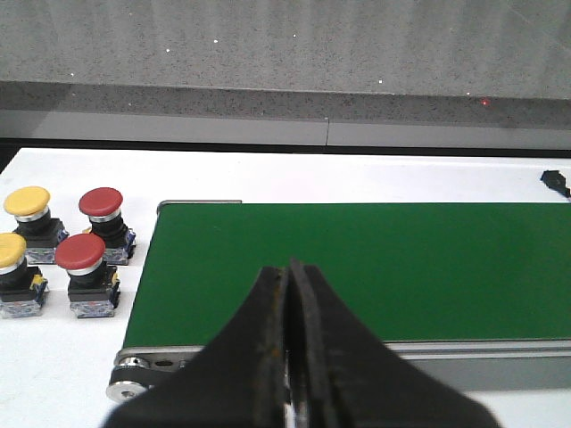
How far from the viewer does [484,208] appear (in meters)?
0.42

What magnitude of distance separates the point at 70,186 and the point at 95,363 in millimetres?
251

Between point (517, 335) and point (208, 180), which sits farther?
point (208, 180)

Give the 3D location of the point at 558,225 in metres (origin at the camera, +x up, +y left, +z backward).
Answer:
(-0.029, -0.252, -0.407)

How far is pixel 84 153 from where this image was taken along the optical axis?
23.15 inches

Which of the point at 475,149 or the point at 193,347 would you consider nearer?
the point at 193,347

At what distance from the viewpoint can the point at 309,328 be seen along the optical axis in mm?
84

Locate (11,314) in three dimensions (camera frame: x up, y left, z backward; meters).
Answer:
(-0.105, 0.240, -0.384)

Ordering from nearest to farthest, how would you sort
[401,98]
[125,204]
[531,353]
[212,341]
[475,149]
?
[212,341] → [531,353] → [125,204] → [401,98] → [475,149]

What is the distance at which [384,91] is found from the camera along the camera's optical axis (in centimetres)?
54.7

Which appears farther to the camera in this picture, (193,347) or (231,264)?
(231,264)

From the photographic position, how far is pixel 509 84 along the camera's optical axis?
571 mm

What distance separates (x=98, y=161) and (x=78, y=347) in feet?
0.91

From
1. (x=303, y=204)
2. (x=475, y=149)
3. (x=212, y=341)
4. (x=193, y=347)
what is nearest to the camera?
(x=212, y=341)

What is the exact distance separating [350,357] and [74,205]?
1.655 ft

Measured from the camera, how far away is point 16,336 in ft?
1.23

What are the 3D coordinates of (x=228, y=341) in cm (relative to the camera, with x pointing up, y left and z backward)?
(-2.6, 1.0, -7.7)

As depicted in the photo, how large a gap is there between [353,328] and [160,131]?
54.7cm

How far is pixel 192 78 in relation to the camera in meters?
0.56

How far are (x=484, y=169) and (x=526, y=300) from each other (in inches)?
11.16

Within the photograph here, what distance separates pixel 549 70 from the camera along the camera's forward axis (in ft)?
1.99

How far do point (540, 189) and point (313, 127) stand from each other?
0.30 meters

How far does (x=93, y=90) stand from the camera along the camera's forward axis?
1.781 ft
